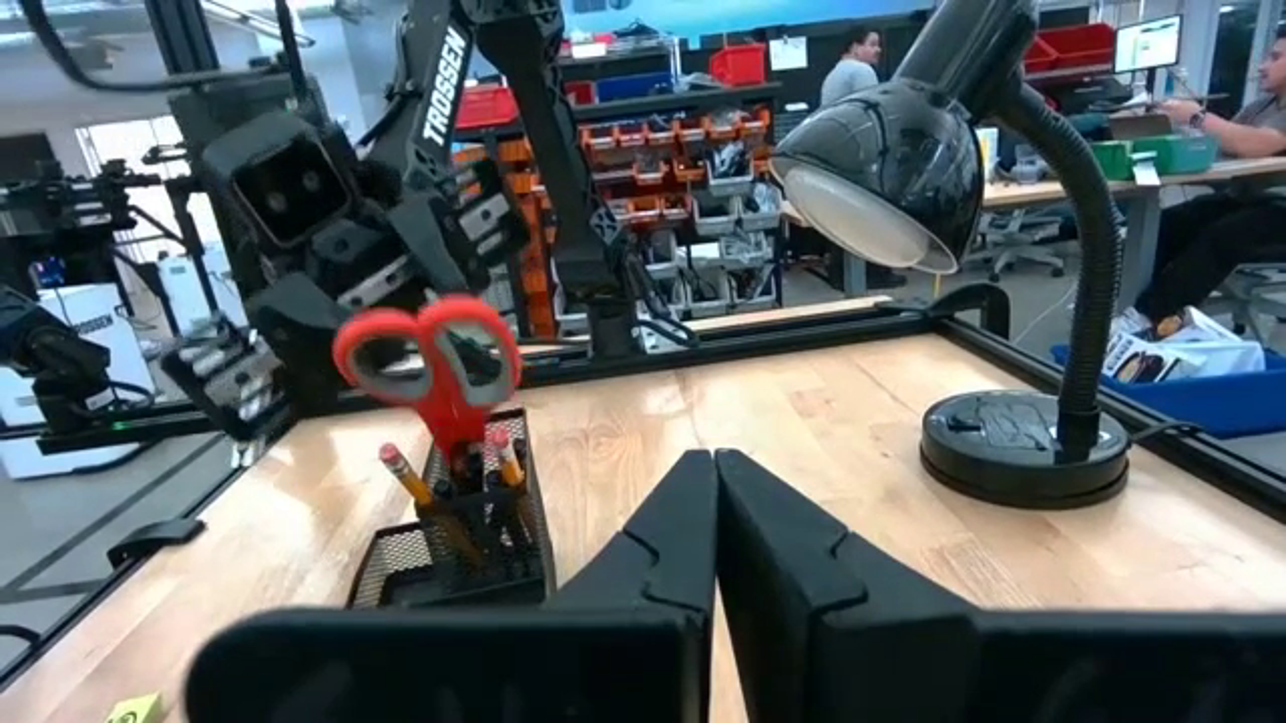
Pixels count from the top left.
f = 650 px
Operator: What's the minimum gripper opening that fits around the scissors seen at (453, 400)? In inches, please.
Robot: My estimate is 2.4 inches.
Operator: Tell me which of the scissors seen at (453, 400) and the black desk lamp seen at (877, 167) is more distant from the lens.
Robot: That would be the black desk lamp.
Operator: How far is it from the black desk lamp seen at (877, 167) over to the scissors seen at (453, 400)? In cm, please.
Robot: They're about 24.5 centimetres apart.
